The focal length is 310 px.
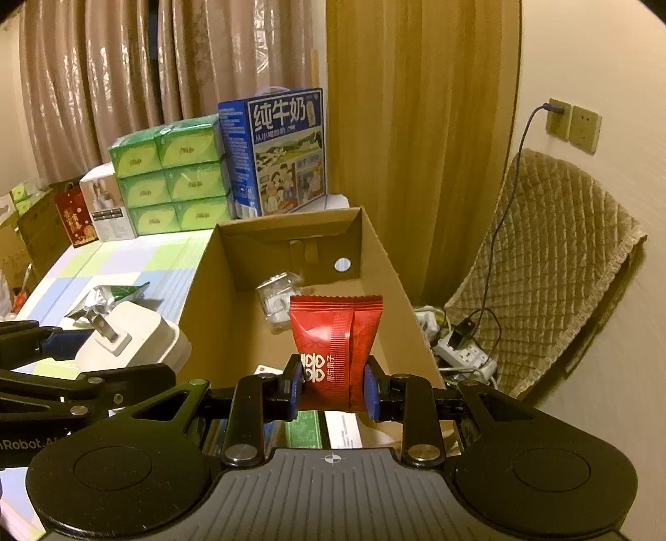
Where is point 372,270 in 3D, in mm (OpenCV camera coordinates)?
(55, -24, 421)

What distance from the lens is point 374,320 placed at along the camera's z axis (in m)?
0.141

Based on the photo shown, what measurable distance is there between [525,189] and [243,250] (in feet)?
2.078

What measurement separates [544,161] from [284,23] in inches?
51.19

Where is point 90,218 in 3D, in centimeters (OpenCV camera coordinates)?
(-62.6, -18.1, 61.8)

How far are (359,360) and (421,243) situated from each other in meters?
0.830

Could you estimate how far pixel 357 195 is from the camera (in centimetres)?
79.1

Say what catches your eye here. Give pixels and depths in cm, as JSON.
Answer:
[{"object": "power strip", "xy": [466, 354], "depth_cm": 69.1}, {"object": "adapter", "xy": [133, 337], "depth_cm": 14.3}, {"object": "quilted chair", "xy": [550, 266], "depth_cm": 54.0}, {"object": "red snack packet", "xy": [337, 337], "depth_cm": 13.6}]

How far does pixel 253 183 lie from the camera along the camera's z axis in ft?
1.934

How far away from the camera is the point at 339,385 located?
0.134 meters

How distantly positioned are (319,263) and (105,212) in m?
0.581

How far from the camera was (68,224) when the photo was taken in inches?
23.69

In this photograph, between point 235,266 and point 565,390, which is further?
point 565,390

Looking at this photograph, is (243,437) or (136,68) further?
(136,68)

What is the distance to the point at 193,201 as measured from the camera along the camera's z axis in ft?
2.043

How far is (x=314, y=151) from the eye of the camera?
68.7 centimetres

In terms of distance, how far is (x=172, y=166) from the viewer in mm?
561

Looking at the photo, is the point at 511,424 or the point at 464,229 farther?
the point at 464,229
